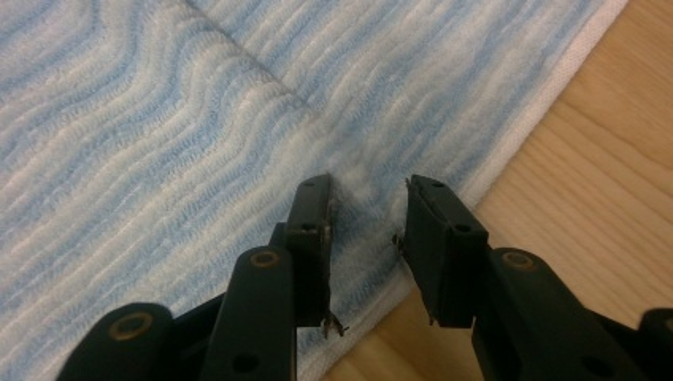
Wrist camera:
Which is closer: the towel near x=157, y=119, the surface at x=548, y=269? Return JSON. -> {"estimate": "surface at x=548, y=269"}
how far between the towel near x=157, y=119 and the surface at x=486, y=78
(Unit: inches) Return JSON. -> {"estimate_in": 4}
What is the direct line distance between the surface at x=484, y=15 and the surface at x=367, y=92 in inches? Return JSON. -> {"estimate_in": 2}
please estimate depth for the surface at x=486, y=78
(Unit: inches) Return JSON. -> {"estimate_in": 4}
